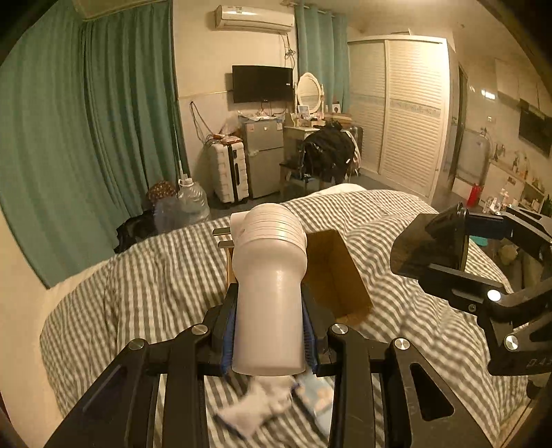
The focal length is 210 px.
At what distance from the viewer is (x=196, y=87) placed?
1.675 m

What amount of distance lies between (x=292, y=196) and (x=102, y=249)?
5.912ft

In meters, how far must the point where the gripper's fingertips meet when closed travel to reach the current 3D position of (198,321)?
0.295

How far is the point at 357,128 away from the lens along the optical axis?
2.307 m

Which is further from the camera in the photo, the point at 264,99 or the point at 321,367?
the point at 264,99

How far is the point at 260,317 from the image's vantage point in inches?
3.34

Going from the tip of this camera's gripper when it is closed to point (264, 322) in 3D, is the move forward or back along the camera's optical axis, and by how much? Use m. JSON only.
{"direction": "back", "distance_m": 0.047}

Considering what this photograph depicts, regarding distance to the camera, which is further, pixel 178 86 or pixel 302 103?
pixel 302 103

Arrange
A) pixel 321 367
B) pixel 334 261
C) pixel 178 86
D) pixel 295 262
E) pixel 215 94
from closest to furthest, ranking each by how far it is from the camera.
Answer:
pixel 321 367
pixel 295 262
pixel 334 261
pixel 178 86
pixel 215 94

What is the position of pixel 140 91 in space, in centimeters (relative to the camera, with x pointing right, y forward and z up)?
(-125.4, 145.7, 142.8)

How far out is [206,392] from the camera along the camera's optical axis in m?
0.251

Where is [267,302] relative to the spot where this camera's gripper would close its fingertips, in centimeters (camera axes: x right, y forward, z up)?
(0.0, -4.1, 0.6)

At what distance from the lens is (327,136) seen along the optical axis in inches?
55.38

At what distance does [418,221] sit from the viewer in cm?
11.3

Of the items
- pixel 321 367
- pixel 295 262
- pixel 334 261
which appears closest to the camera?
pixel 321 367

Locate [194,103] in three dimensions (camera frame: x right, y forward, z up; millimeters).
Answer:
(-742, 1756, 1346)

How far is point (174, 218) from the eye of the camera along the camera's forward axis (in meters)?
1.725

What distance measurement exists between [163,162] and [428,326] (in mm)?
2444

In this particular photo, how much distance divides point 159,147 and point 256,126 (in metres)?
1.052

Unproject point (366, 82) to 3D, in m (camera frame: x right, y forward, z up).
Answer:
(1.332, 2.078, 2.079)

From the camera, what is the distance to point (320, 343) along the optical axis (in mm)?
74

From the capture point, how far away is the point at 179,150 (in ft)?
6.491

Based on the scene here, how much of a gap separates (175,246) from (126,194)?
1908mm

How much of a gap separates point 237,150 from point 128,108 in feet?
4.092

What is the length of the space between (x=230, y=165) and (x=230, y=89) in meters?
0.903

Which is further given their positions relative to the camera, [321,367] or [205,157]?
[205,157]

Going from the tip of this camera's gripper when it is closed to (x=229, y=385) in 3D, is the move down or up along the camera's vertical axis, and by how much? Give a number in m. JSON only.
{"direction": "down", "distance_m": 0.208}
